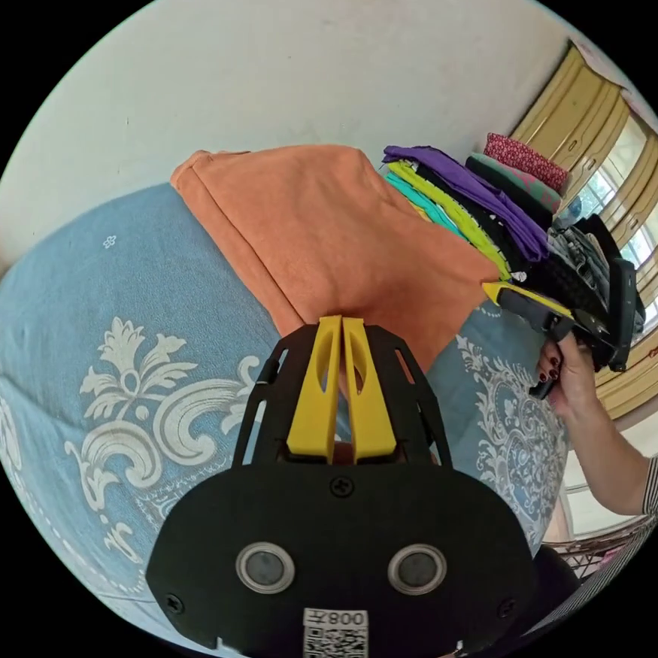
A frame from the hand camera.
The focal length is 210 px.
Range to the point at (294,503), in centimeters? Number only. 4.4
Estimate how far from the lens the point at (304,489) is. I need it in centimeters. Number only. 4.7
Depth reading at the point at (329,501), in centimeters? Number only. 4.4
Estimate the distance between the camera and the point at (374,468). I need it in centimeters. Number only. 5.1
